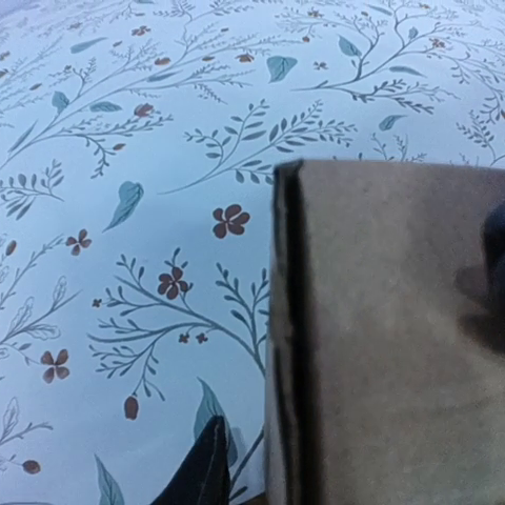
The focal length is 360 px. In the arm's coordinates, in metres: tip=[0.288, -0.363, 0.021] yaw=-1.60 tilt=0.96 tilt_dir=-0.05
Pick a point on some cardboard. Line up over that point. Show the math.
Cardboard: at (390, 268)
Where the gripper would land: (266, 433)
Gap right in the image: about 0.012 m
Gap up in the image: about 0.016 m
Image right, in the arm's axes = (cos(yaw), sin(yaw)) = (cos(-1.60), sin(-1.60)) = (-0.029, -1.000)
Image up, in the arm's axes = (-sin(yaw), cos(yaw)) = (1.000, -0.029)
Move = gap right * image right + gap up * image up = 0.012 * (-0.029, -1.000) + 0.016 * (1.000, -0.029) = (0.016, -0.012) m
Goal = tip + move = (0.288, -0.363) + (0.016, -0.012) = (0.304, -0.375) m
Distance to move = sqrt(0.016^2 + (-0.012)^2) = 0.02000 m
Lined up already (within 0.02 m)? 0.02000 >= 0.02, so no
